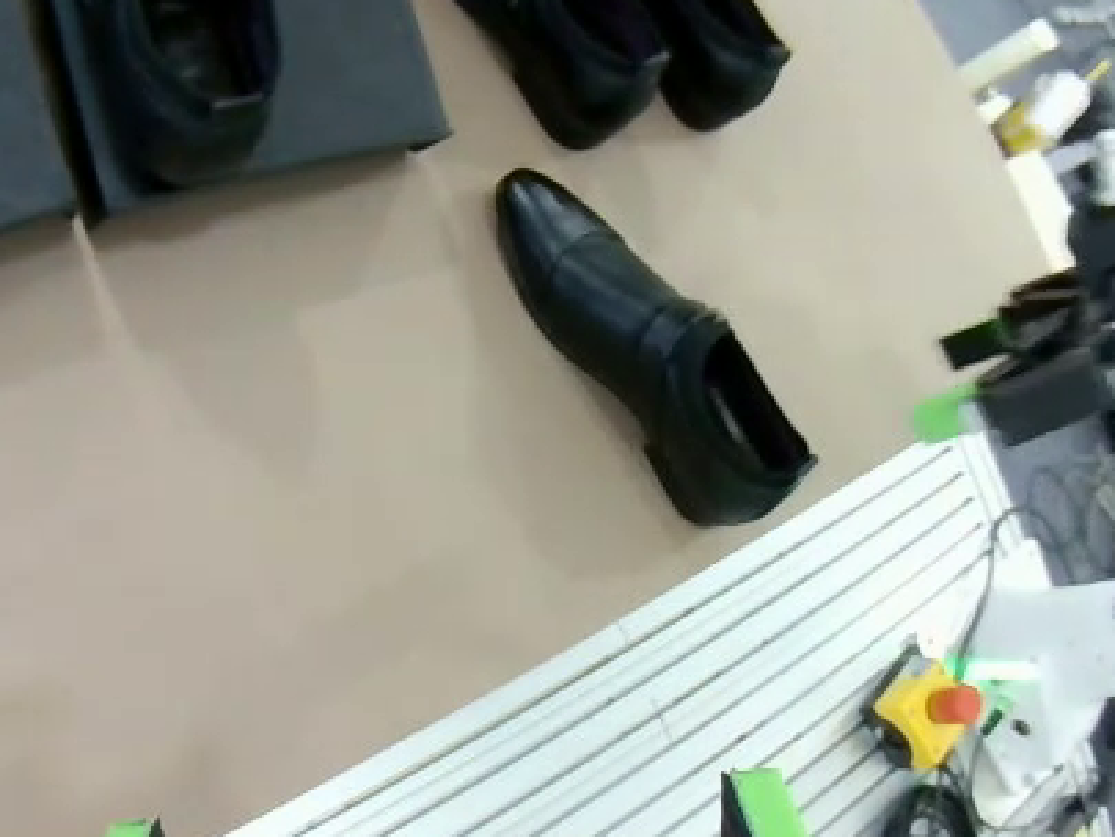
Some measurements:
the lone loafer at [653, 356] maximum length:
269 mm
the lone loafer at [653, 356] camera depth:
581 mm
